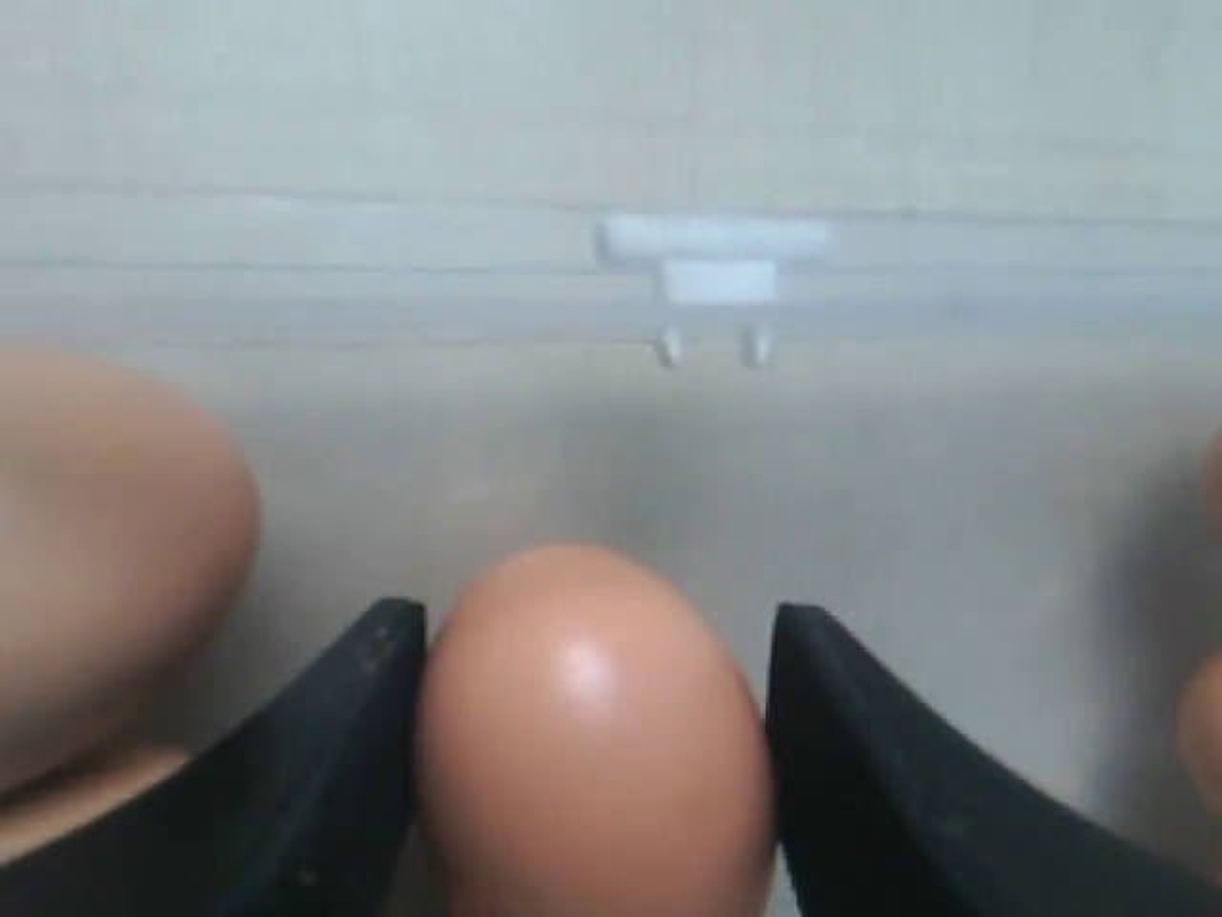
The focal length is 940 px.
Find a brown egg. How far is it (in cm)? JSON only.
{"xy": [596, 774], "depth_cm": 9.2}
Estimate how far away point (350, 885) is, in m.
0.087
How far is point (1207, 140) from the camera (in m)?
0.178
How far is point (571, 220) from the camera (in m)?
0.140
